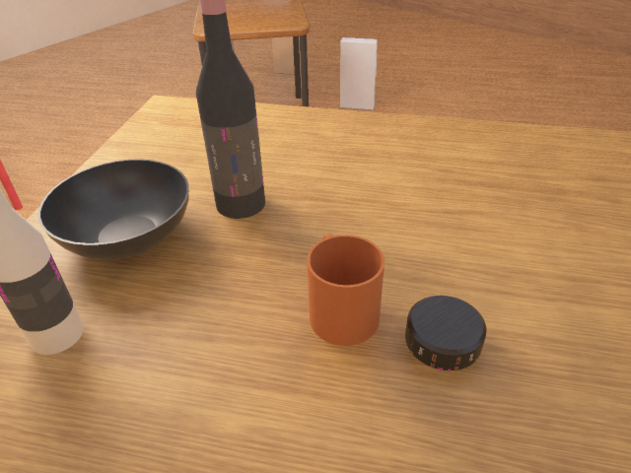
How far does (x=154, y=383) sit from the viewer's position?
1.827 ft

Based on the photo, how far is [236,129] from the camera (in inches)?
26.85

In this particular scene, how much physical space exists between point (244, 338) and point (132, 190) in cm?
33.1

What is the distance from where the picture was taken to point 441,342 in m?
0.547

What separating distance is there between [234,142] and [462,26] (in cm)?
302.9

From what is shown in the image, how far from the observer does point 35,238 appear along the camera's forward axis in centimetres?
52.0

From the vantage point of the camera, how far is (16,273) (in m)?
0.511

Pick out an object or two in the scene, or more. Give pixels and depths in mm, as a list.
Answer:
- mug [345,304]: 546 mm
- can [445,332]: 557 mm

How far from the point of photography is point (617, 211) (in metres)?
0.768

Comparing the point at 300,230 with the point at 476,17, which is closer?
the point at 300,230

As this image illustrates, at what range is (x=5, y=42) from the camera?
9.738ft

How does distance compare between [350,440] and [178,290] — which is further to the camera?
[178,290]

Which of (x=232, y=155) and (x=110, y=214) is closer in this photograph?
(x=232, y=155)

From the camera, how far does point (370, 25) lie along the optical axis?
3.327 m

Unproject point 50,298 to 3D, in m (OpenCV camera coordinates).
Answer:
(-0.279, 0.065, 0.550)

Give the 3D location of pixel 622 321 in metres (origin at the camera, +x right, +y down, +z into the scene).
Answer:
(0.358, 0.099, 0.608)

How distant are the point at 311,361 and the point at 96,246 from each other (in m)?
0.297

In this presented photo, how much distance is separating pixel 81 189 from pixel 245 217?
0.243 meters
